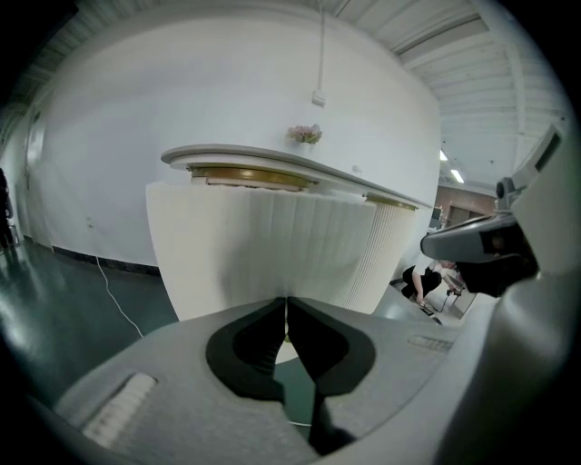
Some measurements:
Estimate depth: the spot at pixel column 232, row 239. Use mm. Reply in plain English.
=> The estimated depth of the spot at pixel column 232, row 239 from the camera is 94 millimetres.
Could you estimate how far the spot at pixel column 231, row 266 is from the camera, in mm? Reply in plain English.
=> The spot at pixel column 231, row 266 is at a depth of 99 millimetres.
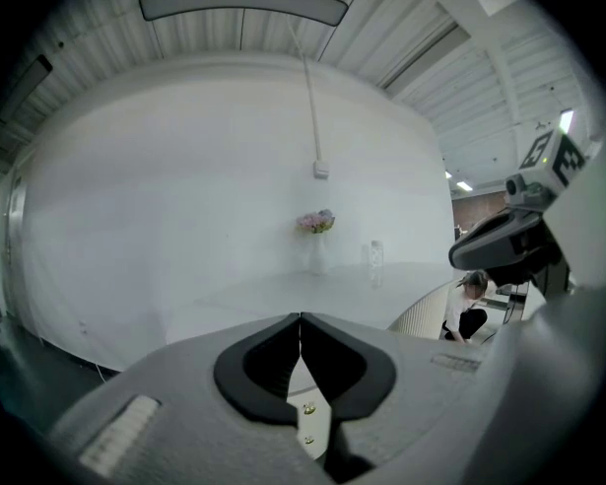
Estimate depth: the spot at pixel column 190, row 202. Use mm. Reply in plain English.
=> The estimated depth of the spot at pixel column 190, row 202 from the camera is 625 millimetres.
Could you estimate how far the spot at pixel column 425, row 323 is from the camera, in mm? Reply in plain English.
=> The spot at pixel column 425, row 323 is at a depth of 552 millimetres.
